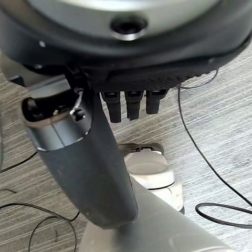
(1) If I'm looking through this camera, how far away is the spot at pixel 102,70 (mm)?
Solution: About 59 mm.
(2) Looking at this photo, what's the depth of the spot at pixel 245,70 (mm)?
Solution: It's about 532 mm away.
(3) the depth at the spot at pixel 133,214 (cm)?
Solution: It's about 10.5 cm away.
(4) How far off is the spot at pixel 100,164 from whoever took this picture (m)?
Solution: Around 0.075 m.
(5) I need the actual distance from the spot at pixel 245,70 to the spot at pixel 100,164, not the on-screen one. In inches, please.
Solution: About 24.7 in, straight-line.
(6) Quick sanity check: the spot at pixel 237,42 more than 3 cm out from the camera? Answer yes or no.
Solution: yes
